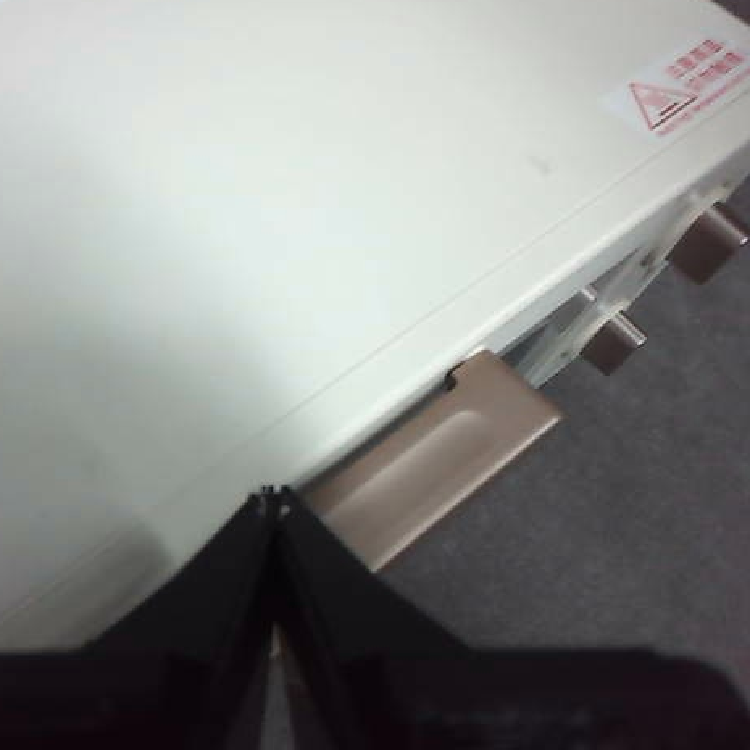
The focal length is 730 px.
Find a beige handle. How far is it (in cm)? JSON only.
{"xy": [439, 462], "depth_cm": 16.7}
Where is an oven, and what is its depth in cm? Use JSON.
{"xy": [118, 250], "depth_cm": 18.6}
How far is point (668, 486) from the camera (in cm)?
37.3
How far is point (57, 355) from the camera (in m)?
0.17
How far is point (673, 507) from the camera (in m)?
0.37
